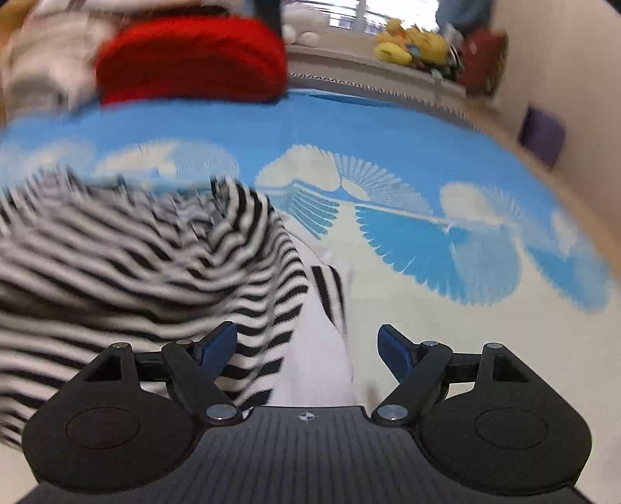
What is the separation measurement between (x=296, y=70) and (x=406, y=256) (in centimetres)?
104.4

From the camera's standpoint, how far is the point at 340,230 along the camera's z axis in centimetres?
34.8

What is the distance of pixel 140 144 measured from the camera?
18.64 inches

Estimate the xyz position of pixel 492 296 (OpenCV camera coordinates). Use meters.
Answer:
(0.225, 0.044, 0.303)

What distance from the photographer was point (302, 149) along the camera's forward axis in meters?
0.502

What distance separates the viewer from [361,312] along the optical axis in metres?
0.266

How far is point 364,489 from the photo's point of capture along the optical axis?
0.119ft

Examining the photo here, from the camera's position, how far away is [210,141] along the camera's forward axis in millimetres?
495

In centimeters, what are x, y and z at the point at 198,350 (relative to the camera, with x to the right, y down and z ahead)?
(-3.9, 3.2, 9.5)

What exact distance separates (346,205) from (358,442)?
1.192 feet

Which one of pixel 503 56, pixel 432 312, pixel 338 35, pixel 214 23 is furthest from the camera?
pixel 338 35

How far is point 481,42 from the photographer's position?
0.850 metres

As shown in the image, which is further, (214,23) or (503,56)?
(503,56)

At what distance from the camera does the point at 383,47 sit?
3.096 ft

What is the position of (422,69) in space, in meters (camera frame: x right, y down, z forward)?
(0.517, -0.873, 1.047)

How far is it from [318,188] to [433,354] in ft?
1.160

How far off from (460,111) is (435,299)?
1208 mm

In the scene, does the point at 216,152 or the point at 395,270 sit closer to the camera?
the point at 395,270

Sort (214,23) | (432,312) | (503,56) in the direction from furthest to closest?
(503,56), (214,23), (432,312)

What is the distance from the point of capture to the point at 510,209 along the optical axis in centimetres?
48.2

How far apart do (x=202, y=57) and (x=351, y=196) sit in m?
0.540

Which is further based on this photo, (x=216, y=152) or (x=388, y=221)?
(x=216, y=152)

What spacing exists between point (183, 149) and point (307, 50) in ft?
2.747
